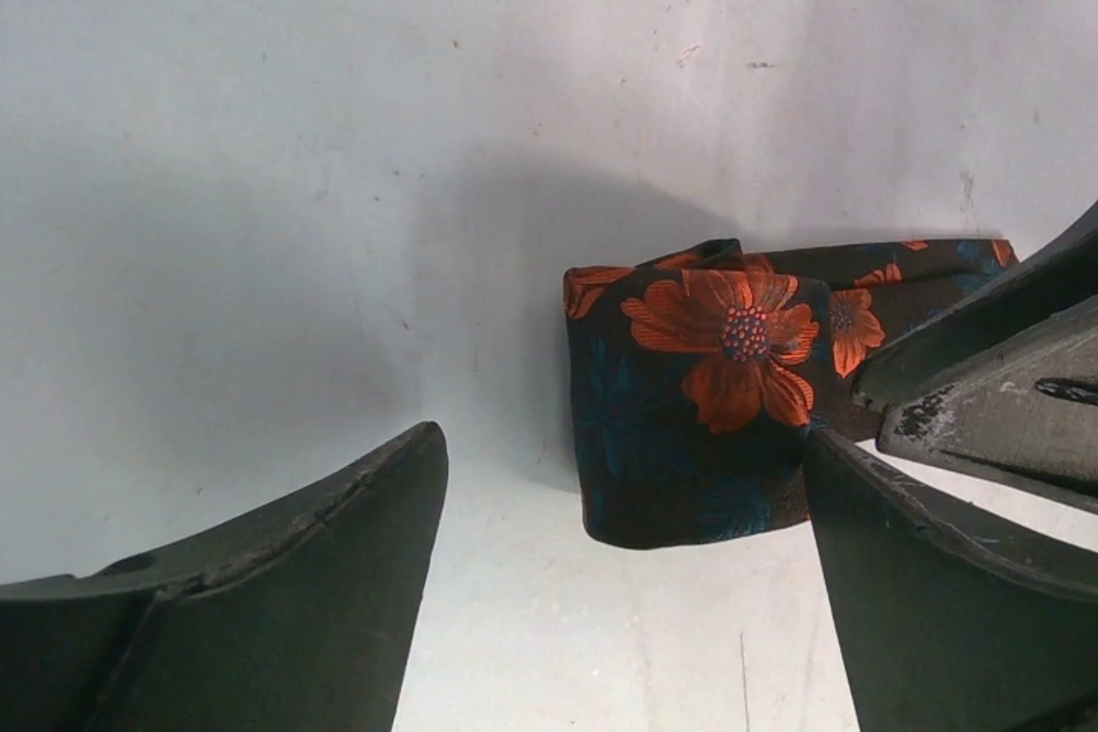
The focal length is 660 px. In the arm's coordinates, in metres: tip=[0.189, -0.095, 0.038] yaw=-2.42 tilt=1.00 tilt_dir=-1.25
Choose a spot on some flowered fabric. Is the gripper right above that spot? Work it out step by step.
Flowered fabric: at (722, 336)
Going straight down, the gripper lands at: (619, 445)
Error right in the picture ≈ 0.016 m
Error up in the picture ≈ 0.024 m
Picture right, in the arm's axes = (cos(yaw), sin(yaw)) = (cos(-2.42), sin(-2.42)) = (-0.751, -0.661)
Picture up, in the arm's axes = (-sin(yaw), cos(yaw)) = (0.661, -0.751)
Move = error right × picture right + error up × picture up = 0.016 × (-0.751, -0.661) + 0.024 × (0.661, -0.751) = (0.004, -0.029) m
New position = tip + move = (0.189, -0.095) + (0.004, -0.029) = (0.193, -0.124) m
Distance to move = √(0.004² + (-0.029)²) = 0.029 m
Lined up (within 0.02 m)? 0.029 ≥ 0.02, so no
